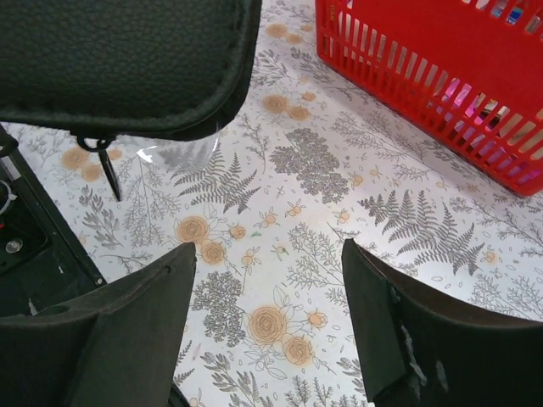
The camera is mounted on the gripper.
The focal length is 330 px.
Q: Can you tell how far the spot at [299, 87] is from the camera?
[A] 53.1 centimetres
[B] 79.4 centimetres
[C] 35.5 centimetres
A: A
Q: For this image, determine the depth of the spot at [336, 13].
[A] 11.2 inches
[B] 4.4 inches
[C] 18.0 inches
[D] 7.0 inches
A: C
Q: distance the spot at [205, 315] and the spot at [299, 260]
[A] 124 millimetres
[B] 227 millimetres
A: A
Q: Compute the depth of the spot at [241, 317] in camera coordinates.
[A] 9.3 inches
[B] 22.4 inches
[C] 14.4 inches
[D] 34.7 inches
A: C
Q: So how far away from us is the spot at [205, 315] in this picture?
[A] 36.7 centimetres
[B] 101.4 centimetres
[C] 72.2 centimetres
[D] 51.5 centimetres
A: A
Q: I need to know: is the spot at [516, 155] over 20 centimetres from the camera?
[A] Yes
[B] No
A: A
